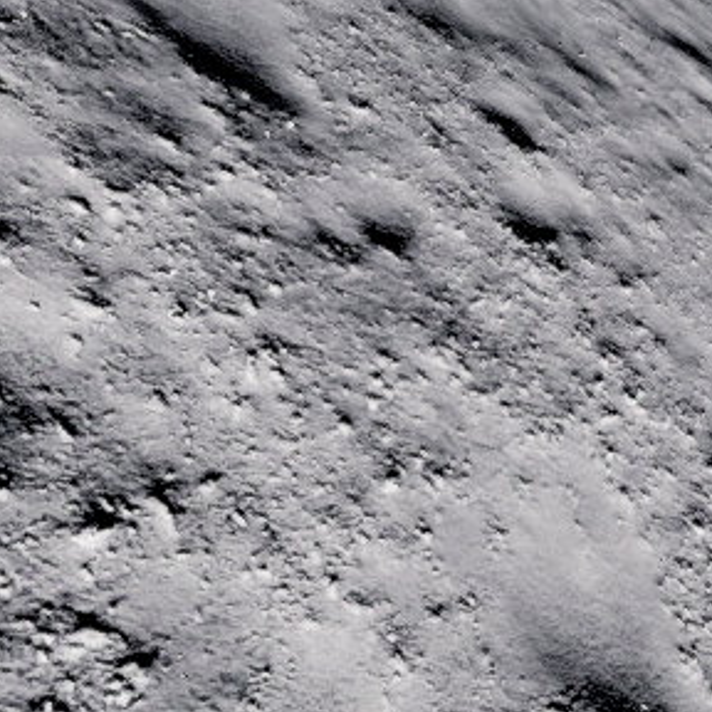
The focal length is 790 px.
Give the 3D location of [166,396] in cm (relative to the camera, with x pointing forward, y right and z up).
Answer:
(342, -76, -16)

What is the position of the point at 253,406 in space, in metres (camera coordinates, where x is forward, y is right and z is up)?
(3.60, -0.43, -0.21)

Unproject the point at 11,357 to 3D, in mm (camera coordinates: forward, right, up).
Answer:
(3188, -1272, 6)

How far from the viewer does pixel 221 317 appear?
3751mm

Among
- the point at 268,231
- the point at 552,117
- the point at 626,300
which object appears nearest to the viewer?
the point at 268,231

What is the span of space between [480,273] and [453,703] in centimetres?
254

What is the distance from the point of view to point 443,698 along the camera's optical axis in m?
3.35

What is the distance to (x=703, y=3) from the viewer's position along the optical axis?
431 inches

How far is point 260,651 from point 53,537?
850 millimetres

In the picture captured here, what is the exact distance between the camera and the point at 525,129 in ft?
20.1

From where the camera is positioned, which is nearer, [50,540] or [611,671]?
[50,540]

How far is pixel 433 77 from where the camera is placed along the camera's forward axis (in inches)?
229

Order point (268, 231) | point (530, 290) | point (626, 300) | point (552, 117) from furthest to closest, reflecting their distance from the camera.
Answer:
point (552, 117) → point (626, 300) → point (530, 290) → point (268, 231)

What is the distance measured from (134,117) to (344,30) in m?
2.07

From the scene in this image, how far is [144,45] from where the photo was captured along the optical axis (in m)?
4.44

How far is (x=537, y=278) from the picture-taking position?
5.18 meters

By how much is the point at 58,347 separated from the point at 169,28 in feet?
7.42

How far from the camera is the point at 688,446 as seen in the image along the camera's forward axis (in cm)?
507

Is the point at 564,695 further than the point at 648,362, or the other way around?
the point at 648,362

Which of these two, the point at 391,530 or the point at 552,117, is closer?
the point at 391,530

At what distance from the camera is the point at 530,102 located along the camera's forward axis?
252 inches

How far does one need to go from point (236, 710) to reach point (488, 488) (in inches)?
64.8

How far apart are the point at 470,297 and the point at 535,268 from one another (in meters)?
0.75
